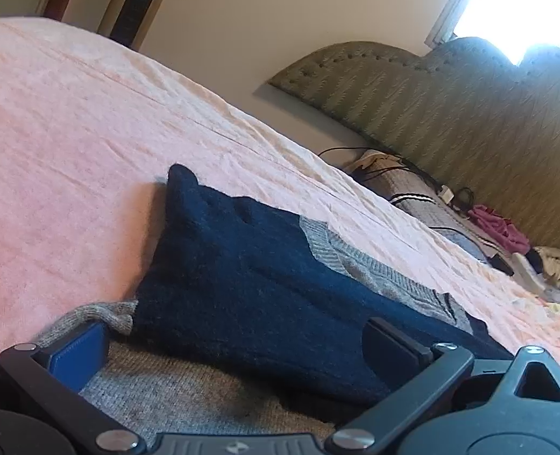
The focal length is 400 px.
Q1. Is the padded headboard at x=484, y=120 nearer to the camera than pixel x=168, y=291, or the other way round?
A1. pixel x=168, y=291

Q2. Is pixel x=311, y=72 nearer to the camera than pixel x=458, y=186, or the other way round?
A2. pixel x=311, y=72

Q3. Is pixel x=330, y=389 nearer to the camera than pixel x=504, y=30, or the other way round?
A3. pixel x=330, y=389

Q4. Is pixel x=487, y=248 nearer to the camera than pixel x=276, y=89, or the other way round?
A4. pixel x=487, y=248

